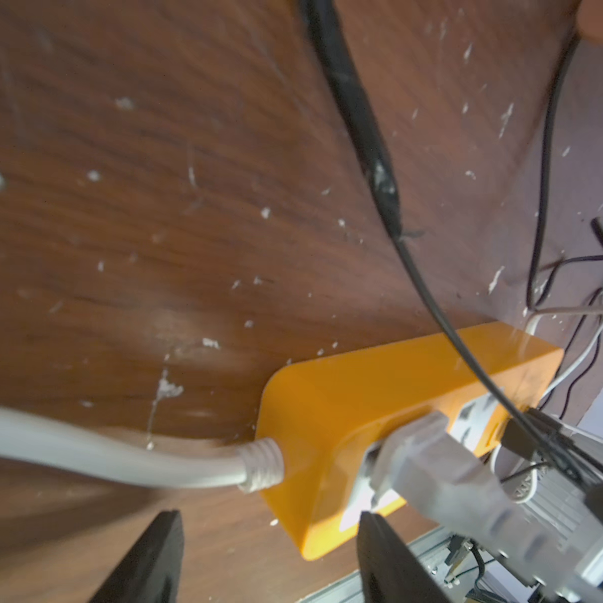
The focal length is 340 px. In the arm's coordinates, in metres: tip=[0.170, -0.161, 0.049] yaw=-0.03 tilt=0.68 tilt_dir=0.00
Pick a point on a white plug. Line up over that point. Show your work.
White plug: pixel (436, 470)
Where the gripper would land: (254, 492)
Offset right in the picture ≈ 0.036 m
Offset up in the picture ≈ 0.013 m
Picture right, in the arm's axes = (cos(yaw), sin(yaw)) = (cos(-0.03), sin(-0.03)) = (1.000, -0.030)
Picture up, in the arm's axes = (-sin(yaw), cos(yaw)) = (0.030, 1.000)
Move = offset right × picture right + offset up × picture up = 0.036 × (1.000, -0.030) + 0.013 × (0.030, 1.000) = (0.036, 0.012) m
Goal = tip + move = (0.170, -0.161) + (0.036, 0.012) = (0.206, -0.149) m
Length of the move = √(0.036² + 0.012²) = 0.038 m
Lined up already (within 0.02 m)? 0.038 ≥ 0.02, so no
